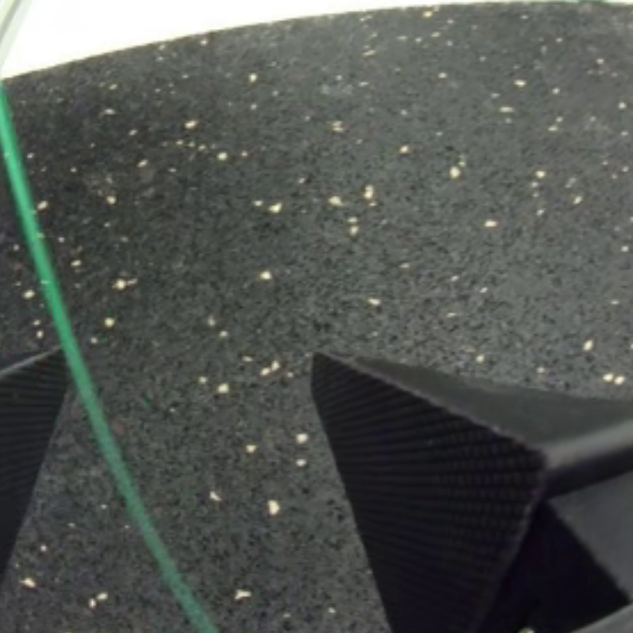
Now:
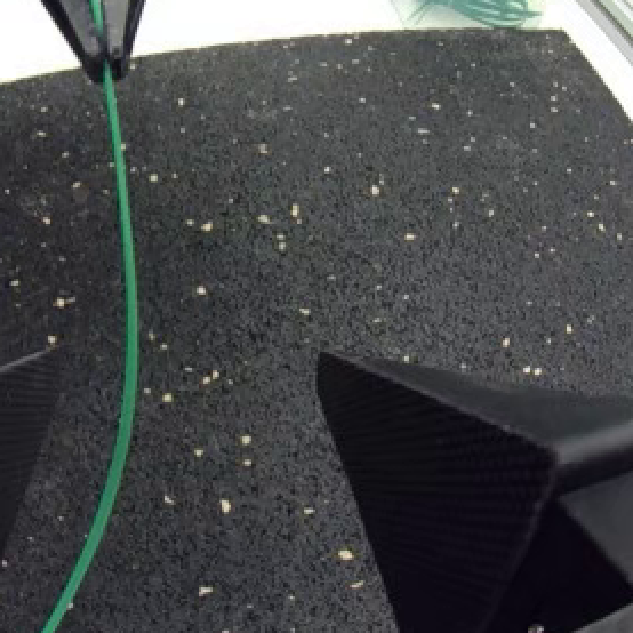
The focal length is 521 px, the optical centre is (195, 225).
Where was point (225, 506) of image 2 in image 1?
[273, 507]
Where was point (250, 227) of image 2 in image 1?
[320, 209]
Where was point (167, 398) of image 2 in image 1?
[223, 389]
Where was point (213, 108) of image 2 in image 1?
[286, 84]
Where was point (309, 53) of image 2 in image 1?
[387, 26]
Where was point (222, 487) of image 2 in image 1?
[272, 487]
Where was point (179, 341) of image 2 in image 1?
[240, 329]
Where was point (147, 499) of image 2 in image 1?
[193, 493]
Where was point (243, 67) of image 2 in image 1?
[318, 41]
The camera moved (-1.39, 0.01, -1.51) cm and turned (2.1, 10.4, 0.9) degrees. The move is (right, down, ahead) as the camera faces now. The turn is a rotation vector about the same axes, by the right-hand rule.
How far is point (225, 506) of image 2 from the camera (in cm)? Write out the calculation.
Same point in image 1: (273, 507)
Lens distortion: too large to triangulate
Depth ≈ 20.8 cm
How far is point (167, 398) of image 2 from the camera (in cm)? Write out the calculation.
Same point in image 1: (223, 389)
Lens distortion: too large to triangulate
Depth ≈ 23.9 cm
